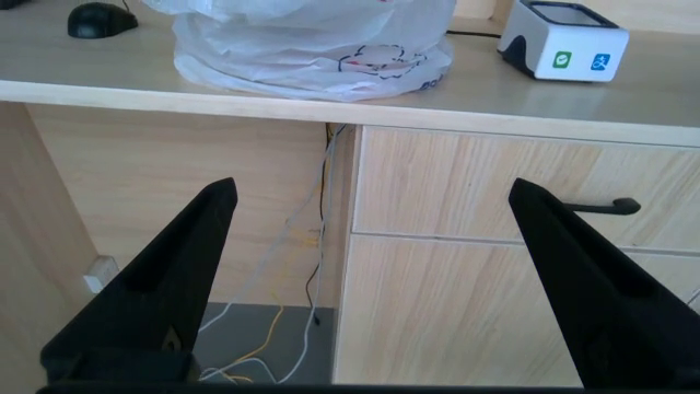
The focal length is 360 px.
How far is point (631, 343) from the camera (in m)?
0.075
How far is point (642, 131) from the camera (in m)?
0.325
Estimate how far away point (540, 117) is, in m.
0.318
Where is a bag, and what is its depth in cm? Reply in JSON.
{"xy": [318, 44], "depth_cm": 28.1}
